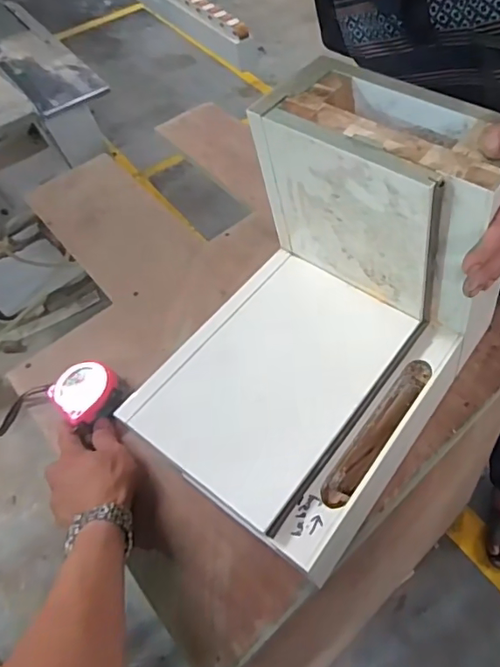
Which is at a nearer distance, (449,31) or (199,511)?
(449,31)

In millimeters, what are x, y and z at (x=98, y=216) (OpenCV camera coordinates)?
(-233, -201, 918)

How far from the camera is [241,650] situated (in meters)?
0.52

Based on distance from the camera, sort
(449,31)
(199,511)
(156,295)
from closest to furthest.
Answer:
(449,31), (199,511), (156,295)

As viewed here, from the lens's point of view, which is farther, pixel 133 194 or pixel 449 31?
pixel 133 194

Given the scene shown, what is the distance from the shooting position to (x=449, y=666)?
3.928 feet

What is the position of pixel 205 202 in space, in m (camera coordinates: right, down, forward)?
(-0.135, -0.508, 1.994)

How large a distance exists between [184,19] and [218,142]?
54.3 cm

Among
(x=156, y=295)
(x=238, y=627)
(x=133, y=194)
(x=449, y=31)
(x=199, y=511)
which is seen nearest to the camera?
(x=449, y=31)

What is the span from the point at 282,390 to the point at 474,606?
3.352 ft

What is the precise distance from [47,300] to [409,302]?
5.812 ft

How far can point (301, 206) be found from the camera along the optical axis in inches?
21.04

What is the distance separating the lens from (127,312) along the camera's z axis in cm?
79.1

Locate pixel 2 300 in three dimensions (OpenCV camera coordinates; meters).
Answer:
(-0.761, -0.122, 1.888)

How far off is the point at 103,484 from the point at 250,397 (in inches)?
6.86

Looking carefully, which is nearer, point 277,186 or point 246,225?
point 277,186

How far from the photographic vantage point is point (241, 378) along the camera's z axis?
59.9 centimetres

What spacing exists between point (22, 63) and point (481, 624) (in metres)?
1.69

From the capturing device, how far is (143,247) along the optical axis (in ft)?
2.84

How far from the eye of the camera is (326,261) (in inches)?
22.82

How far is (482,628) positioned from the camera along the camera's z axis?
3.970 ft

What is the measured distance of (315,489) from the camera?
485 mm

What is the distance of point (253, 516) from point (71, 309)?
5.659ft
